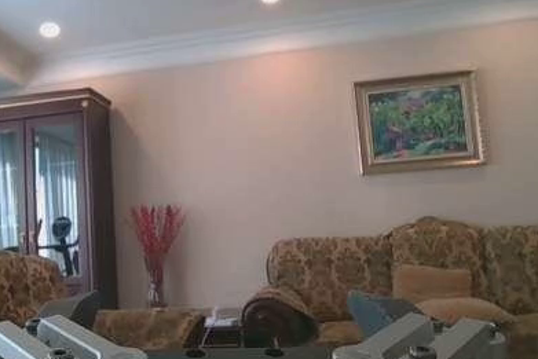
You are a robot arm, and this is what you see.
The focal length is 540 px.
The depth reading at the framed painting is 12 feet.
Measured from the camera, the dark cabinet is 12 feet away.
